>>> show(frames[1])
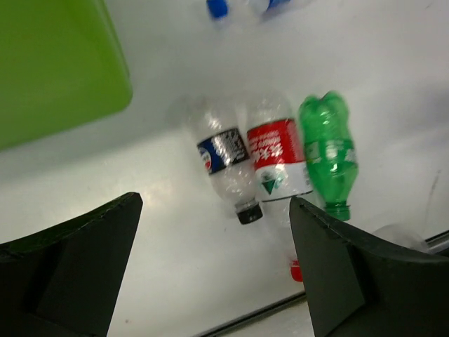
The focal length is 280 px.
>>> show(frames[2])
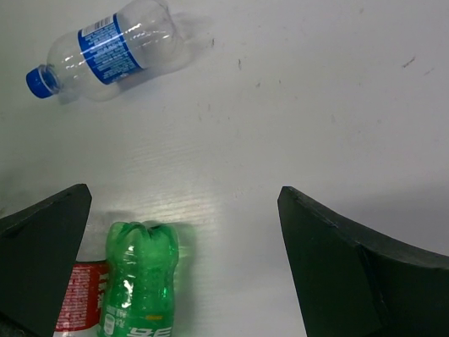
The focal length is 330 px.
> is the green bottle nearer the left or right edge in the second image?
left
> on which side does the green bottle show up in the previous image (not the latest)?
right
